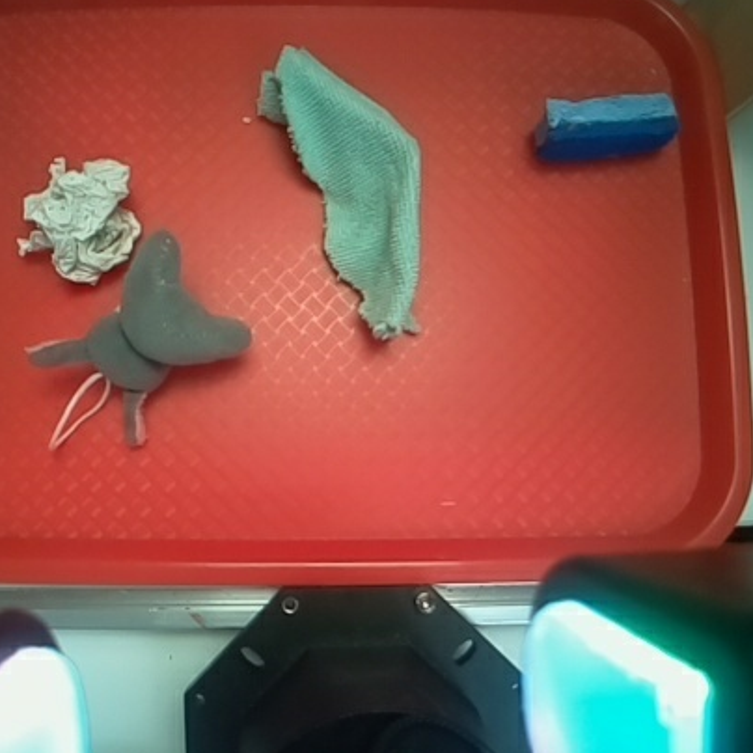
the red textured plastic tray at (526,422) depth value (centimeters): 28.6
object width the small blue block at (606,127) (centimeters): 2.9
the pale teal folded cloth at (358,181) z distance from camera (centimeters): 27.2
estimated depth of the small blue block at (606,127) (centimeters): 27.2
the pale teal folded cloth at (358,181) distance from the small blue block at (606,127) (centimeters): 11.7
